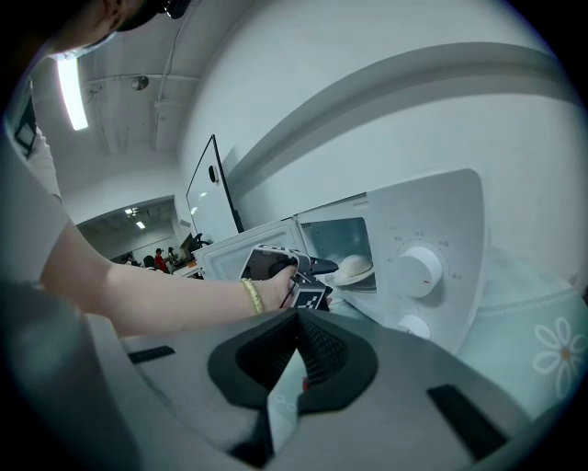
How far away from the viewer does the surface at column 326, row 250 sit? Measure in centimetres. No need to be exact.
=> approx. 50 cm
How far away from the viewer does the surface at column 208, row 222 sit? Measure in centimetres. No need to be exact.
=> approx. 117 cm
How far away from the viewer does the dish near column 351, row 269 sit? Measure in centimetres. No need to be exact.
=> approx. 34 cm
How far away from the viewer does the surface at column 313, row 253 sit? Measure in centimetres. No need to be exact.
=> approx. 48 cm
How far away from the viewer does the surface at column 377, row 263 sit? Measure in centimetres. No need to be exact.
=> approx. 18 cm
